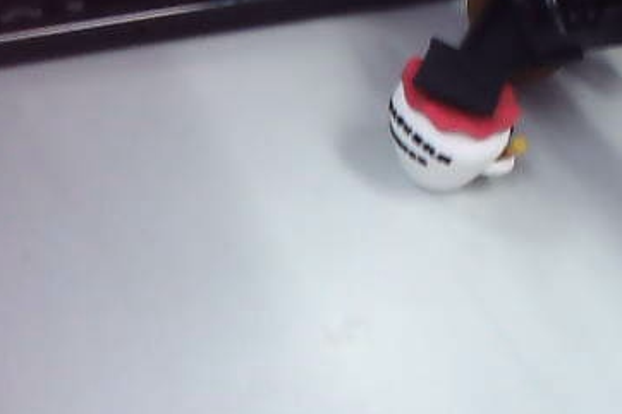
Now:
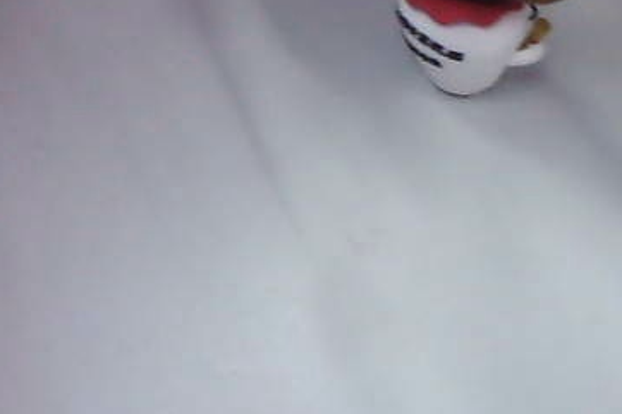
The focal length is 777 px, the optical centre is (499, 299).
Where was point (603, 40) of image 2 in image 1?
[571, 126]
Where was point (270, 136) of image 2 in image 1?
[255, 236]
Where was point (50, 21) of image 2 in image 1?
[42, 136]
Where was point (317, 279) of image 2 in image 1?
[302, 373]
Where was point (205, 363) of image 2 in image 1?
out of view
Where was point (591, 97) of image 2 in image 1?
[562, 181]
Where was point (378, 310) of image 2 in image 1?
[363, 400]
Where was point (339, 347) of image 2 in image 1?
out of view
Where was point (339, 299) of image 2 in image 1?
[324, 392]
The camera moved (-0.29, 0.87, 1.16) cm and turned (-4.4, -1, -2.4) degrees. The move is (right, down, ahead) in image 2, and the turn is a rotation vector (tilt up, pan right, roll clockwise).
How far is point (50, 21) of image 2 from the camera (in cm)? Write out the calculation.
Match in image 1: (42, 136)
Lens distortion: small
With the camera's turn undone = (42, 136) rotated by (4.4, 1, 2.4) degrees = (60, 55)
Disparity in y = 55 - 21 = 34 px
Pixels from centre = 55 - 299 = -244 px
Depth = (focal length * move down - pixels from centre * move ahead) / disparity = (777 * 0.87 - (-244) * 1.16) / 34 = (675.99 - (-283.04)) / 34 = 959.03 / 34 = 28.2 cm
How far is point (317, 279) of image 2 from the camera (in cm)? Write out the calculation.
Match in image 1: (302, 373)
Lens distortion: small
With the camera's turn undone = (302, 373) rotated by (4.4, 1, 2.4) degrees = (315, 305)
Disparity in y = 305 - 279 = 26 px
Pixels from centre = 305 - 299 = 6 px
Depth = (focal length * move down - pixels from centre * move ahead) / disparity = (777 * 0.87 - 6 * 1.16) / 26 = (675.99 - 6.96) / 26 = 669.03 / 26 = 25.7 cm
